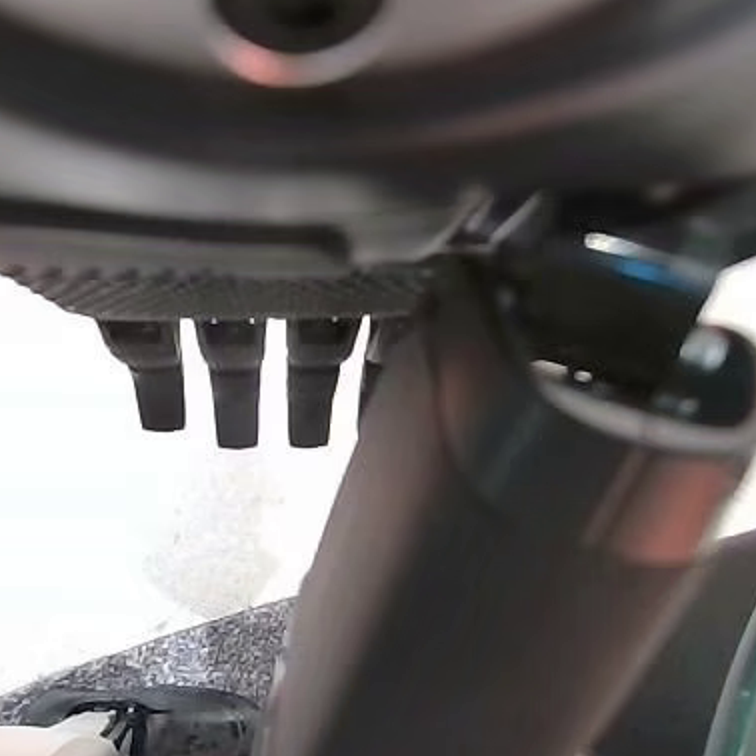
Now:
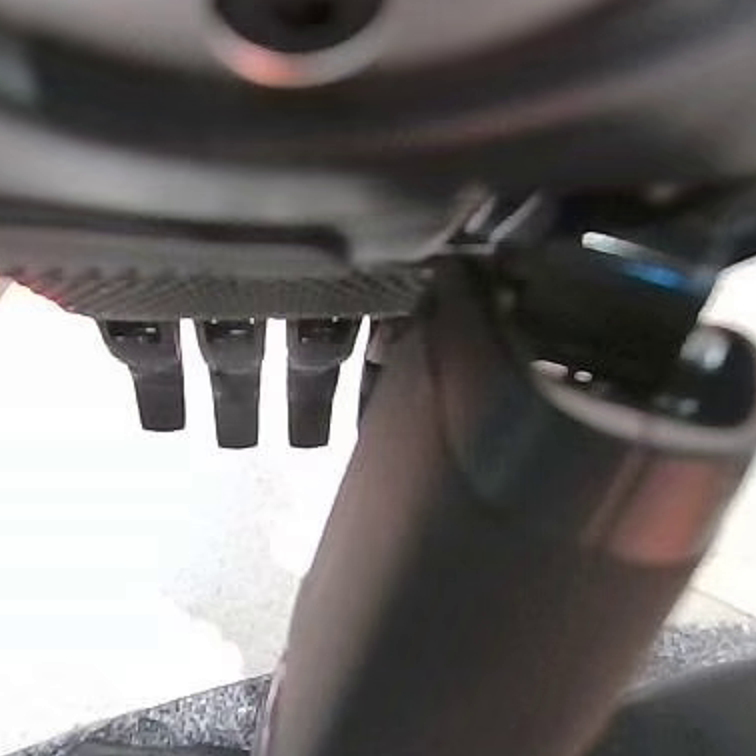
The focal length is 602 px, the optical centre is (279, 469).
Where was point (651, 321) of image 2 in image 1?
on the gripper
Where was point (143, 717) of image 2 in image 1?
[106, 663]
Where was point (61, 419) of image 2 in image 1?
[7, 378]
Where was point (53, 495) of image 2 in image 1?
[3, 454]
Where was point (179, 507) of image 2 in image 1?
[132, 459]
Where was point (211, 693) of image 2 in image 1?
[172, 636]
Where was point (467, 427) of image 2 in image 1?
on the gripper
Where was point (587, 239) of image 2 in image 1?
on the gripper
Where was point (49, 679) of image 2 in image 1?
[10, 632]
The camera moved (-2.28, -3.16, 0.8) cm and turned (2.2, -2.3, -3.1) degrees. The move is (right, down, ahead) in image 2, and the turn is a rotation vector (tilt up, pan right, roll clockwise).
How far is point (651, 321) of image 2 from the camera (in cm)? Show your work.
Match in image 1: it moves with the camera, so can't triangulate
Depth ≈ 5.9 cm
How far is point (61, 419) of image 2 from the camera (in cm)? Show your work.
Match in image 1: (7, 378)
Lens distortion: small
With the camera's turn undone = (7, 378) rotated by (-2.2, 2.3, 3.1) degrees = (42, 389)
Disparity in y = 389 - 419 = -30 px
Pixels from centre = 389 - 469 = -80 px
Depth = (focal length × move down - pixels from centre × move ahead) / disparity = (602 × (-3.16) - (-80) × 0.8) / (-30) = (-1902.32 - (-64)) / (-30) = -1838.32 / (-30) = 61.3 cm
